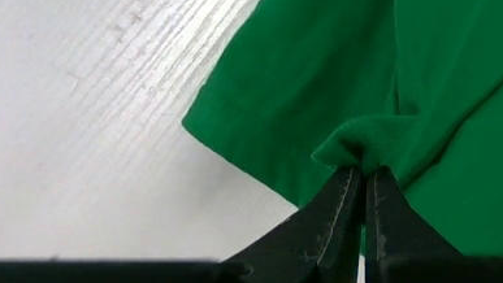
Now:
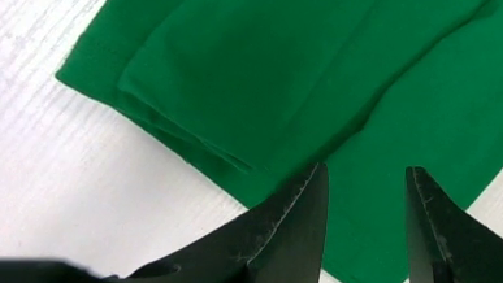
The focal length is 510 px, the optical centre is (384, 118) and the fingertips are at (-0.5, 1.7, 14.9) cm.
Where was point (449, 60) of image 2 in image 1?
out of view
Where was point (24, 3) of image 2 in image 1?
[156, 59]
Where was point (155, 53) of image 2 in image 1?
[261, 98]
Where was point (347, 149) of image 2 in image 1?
[426, 179]
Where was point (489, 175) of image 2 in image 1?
out of view
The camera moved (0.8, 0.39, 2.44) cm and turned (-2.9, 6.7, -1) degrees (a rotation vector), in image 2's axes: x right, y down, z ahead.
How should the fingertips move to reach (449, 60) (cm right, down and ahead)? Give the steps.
In image 1: out of view, so can't triangulate
Depth by eye ≈ 25.0 cm
Right of the camera = (x - centre x) × depth / focal length = (449 - 384) × 25.0 / 510 = 3.2 cm
Down from the camera = (y - centre y) × depth / focal length = (60 - 118) × 25.0 / 510 = -2.8 cm
From the fingertips = (right, down, depth) - fingertips = (3.2, -2.8, 25.0) - (-0.5, 1.7, 14.9) = (3.7, -4.5, 10.1) cm
Between the fingers? no
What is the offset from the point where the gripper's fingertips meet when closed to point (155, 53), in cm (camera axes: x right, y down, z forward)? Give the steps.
In image 1: (261, 98)
Lens distortion: small
Corrected for the turn = (261, 98) rotated by (2.9, -6.7, 1) degrees = (196, 68)
Shift in x = 196 - 155 = 41 px
Pixels from centre = 196 - 384 = -188 px
Depth = (focal length × move right - pixels from centre × move ahead) / shift = (510 × 0.8 - (-188) × 2.44) / 41 = (408 - (-458.72)) / 41 = 866.72 / 41 = 21.1 cm
Right of the camera = (x - centre x) × depth / focal length = (155 - 384) × 21.1 / 510 = -9.5 cm
Down from the camera = (y - centre y) × depth / focal length = (53 - 118) × 21.1 / 510 = -2.7 cm
From the fingertips = (right, down, depth) - fingertips = (-9.5, -2.7, 21.1) - (-0.5, 1.7, 14.9) = (-9.0, -4.4, 6.2) cm
Between the fingers? no
